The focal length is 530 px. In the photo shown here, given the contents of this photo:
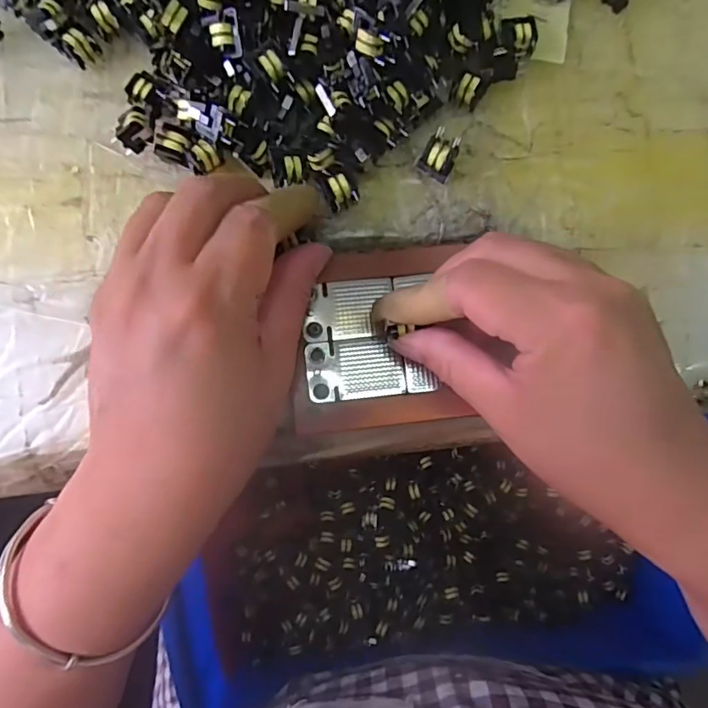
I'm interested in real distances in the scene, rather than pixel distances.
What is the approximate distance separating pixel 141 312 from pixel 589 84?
219 mm

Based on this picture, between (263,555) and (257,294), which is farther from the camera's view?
(263,555)

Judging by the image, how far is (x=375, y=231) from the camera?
230 mm

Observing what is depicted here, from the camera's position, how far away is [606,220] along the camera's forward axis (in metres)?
0.23

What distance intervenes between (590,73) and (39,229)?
0.25 meters

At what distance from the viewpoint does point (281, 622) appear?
0.36 metres

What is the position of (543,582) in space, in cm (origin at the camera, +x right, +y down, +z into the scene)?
(14.0, 16.8, 36.7)

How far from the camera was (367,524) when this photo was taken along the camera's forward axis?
36.5 cm

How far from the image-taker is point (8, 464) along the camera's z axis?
0.23 m

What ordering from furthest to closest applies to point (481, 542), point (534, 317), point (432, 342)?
point (481, 542) > point (432, 342) > point (534, 317)

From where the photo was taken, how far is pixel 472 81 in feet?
0.76

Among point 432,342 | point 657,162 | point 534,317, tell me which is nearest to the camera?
point 534,317

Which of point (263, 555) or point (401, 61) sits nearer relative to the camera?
point (401, 61)

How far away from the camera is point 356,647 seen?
13.72 inches

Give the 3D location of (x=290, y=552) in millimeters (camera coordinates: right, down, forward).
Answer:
(-44, 141, 366)

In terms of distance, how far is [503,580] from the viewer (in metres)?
0.36

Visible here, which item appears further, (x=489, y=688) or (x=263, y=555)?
(x=263, y=555)

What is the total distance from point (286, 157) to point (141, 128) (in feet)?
0.20

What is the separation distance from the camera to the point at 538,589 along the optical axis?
0.37 metres

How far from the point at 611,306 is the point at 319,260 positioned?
0.11 m

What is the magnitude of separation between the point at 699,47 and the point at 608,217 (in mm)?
103

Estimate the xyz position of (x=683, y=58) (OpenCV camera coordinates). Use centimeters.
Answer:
(15.9, -14.0, 25.4)

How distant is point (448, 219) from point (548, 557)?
0.27 m
